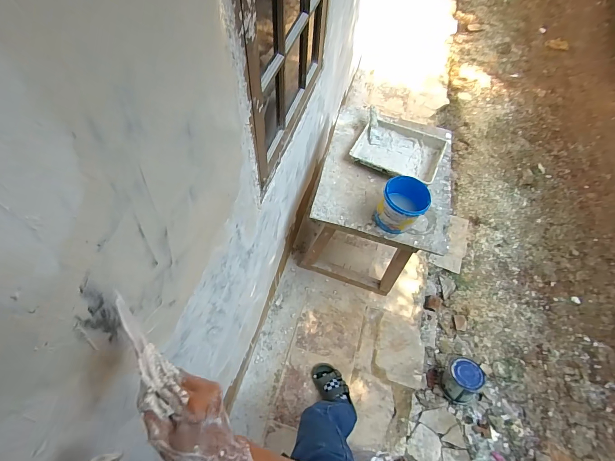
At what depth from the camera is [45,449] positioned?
0.34 meters

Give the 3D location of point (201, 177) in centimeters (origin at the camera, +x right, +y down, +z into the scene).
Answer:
(-17.2, -8.6, 51.4)

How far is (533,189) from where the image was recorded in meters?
2.31

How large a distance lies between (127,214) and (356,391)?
1.35 meters

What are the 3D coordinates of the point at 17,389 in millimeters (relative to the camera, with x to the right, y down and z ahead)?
(-262, 143, 285)

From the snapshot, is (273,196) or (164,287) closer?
(164,287)

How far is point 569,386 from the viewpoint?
5.495ft

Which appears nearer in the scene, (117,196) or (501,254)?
(117,196)

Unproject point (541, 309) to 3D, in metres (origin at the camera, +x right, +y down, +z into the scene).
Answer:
(1.382, 0.465, 1.862)

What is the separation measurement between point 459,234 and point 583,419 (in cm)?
111.9

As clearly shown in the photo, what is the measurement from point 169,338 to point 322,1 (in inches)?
39.71

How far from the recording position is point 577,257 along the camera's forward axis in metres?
2.05

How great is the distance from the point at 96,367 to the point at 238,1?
55.5 cm

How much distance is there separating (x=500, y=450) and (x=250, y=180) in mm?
1710

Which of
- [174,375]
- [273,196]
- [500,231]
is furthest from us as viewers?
[500,231]

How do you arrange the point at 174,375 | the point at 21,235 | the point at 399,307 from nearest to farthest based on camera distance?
1. the point at 21,235
2. the point at 174,375
3. the point at 399,307

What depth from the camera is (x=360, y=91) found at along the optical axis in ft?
8.00

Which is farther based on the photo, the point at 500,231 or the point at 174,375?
the point at 500,231

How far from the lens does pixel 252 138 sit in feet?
2.32

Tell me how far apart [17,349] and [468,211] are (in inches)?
90.40

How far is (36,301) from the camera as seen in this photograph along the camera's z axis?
0.28 meters

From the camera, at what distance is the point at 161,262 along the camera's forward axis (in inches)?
18.41

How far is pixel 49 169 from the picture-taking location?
10.05 inches
